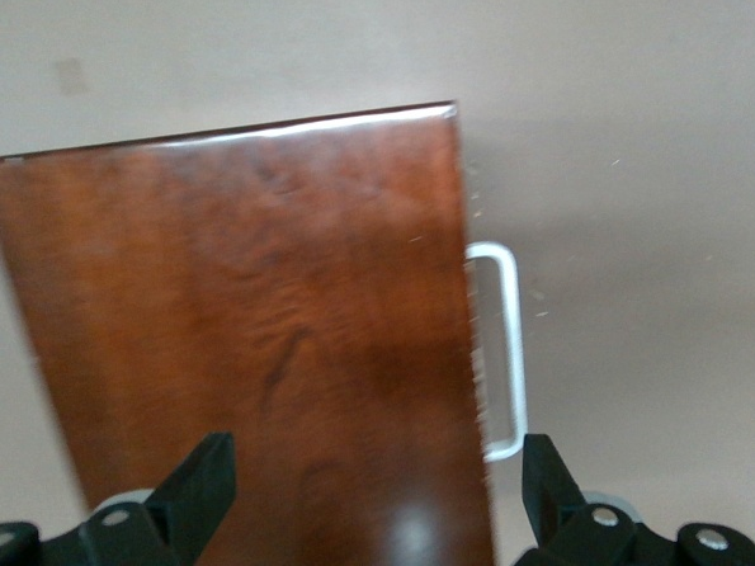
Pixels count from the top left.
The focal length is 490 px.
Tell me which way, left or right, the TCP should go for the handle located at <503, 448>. right
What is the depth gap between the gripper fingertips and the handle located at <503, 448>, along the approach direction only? That'd be 366 mm.
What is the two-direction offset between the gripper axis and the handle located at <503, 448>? Move the gripper 113 mm right and 172 mm down.
